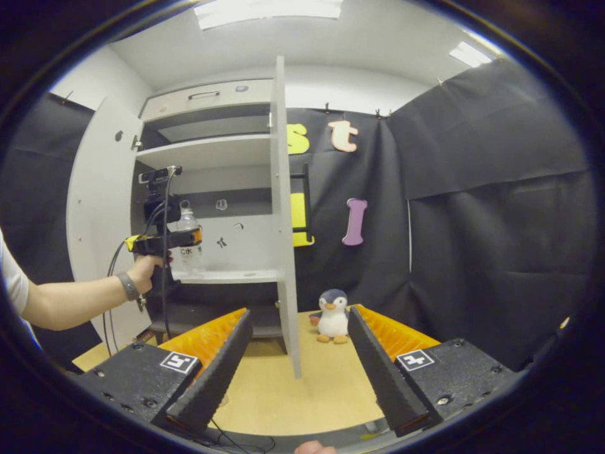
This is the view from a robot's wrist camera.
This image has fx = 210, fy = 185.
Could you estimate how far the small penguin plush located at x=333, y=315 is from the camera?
About 696 millimeters.
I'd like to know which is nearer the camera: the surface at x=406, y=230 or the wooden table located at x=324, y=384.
The wooden table located at x=324, y=384.
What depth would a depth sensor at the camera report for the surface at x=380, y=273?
About 1112 millimeters.
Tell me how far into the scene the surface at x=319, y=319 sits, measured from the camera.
About 751 millimeters.
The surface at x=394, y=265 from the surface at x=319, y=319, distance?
About 629 millimeters.
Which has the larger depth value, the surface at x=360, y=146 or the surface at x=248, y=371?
The surface at x=360, y=146.
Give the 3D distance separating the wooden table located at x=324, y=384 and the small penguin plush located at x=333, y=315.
About 320 millimeters.
